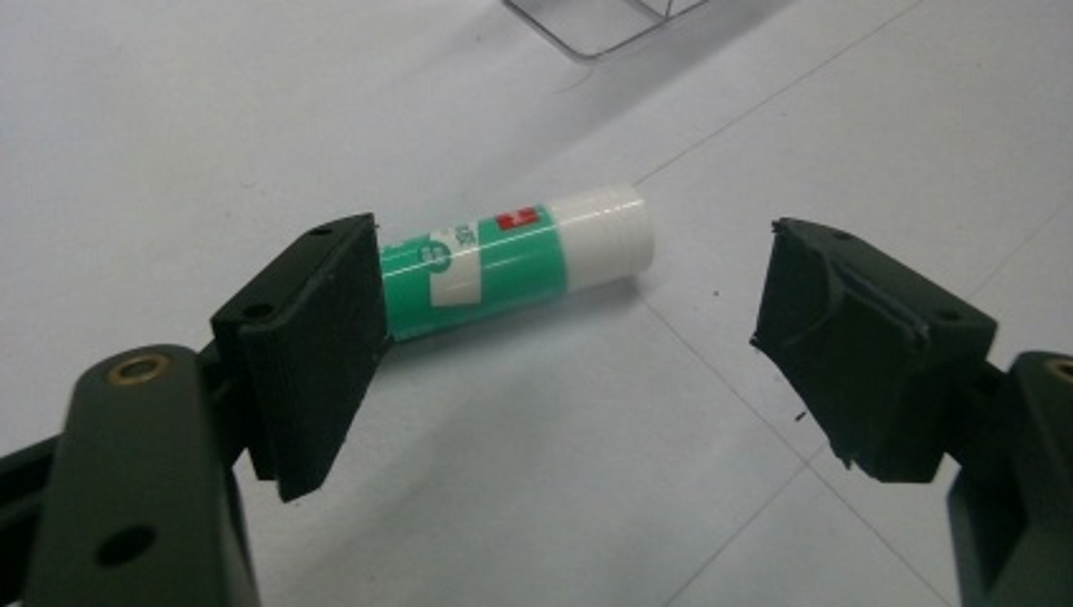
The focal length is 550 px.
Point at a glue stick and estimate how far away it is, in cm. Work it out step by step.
Position in the image: (520, 256)
Edges: (503, 212), (529, 304)
Size in pixels = √((529 - 503)² + (304 - 212)²) = 96 px
True size ≈ 2.5 cm
Depth = focal length × true size / size in pixels = 550 × 2.5 / 96 = 14.3 cm
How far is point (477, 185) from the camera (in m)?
0.177
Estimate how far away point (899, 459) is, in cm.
7.9
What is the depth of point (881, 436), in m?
0.078
